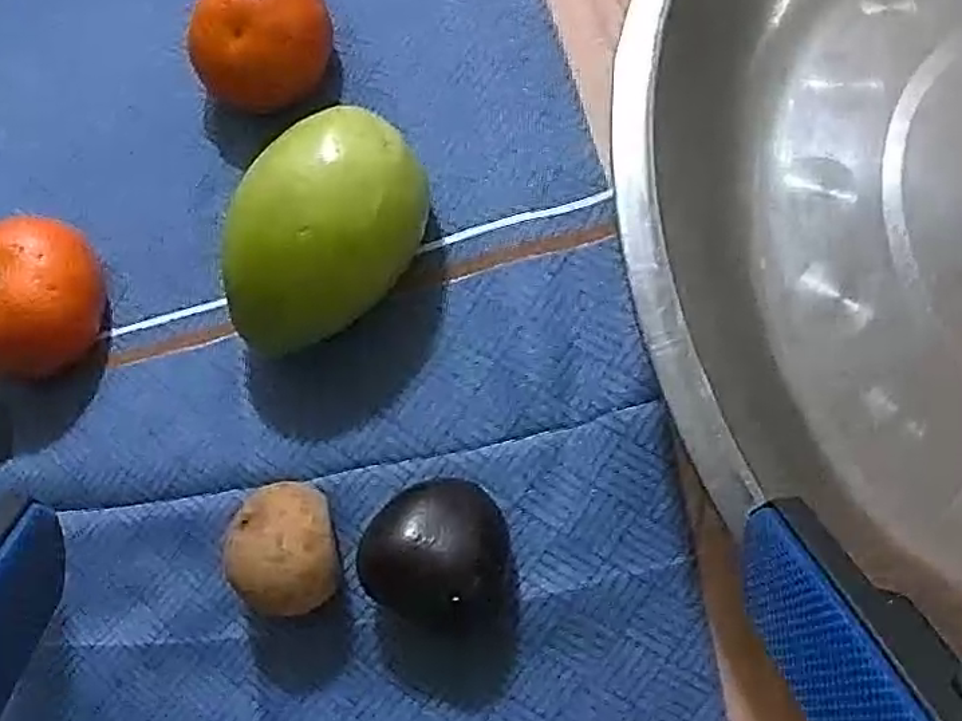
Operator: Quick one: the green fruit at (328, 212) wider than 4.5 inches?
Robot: No
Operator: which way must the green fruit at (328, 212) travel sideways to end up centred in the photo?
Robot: right
